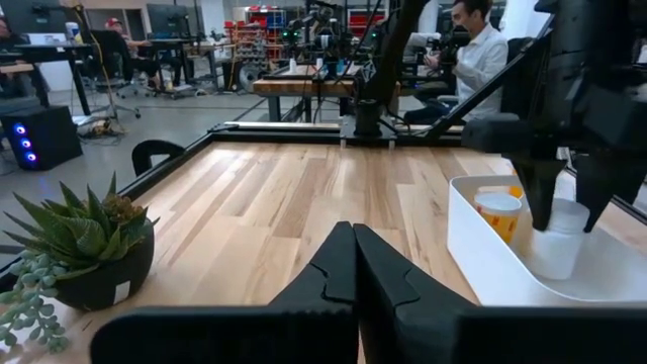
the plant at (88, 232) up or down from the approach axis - down
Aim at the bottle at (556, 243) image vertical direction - down
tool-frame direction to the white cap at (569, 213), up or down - down
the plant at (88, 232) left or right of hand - left
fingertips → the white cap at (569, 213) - 286mm
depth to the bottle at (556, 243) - 303mm
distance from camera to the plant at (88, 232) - 256mm
